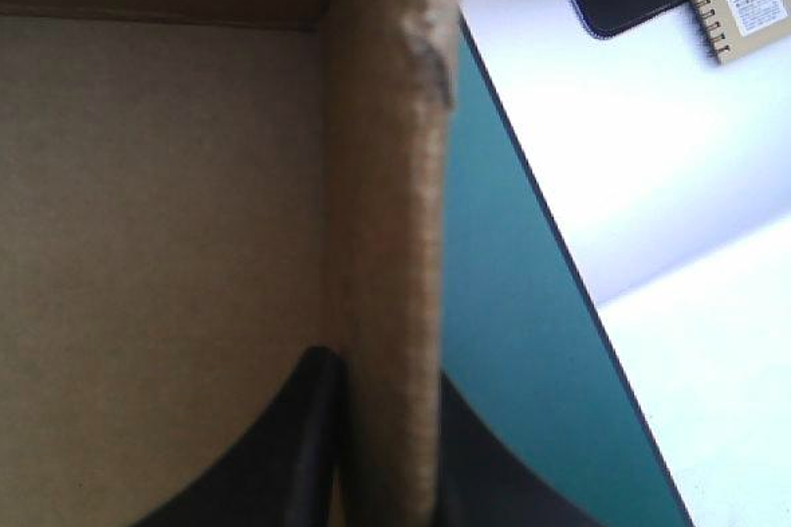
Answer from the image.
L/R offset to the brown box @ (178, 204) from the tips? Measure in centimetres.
left: 4.2 centimetres
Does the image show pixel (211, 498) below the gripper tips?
yes
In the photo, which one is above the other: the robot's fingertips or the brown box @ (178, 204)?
the brown box @ (178, 204)
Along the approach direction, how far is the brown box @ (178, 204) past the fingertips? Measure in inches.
1.5 inches
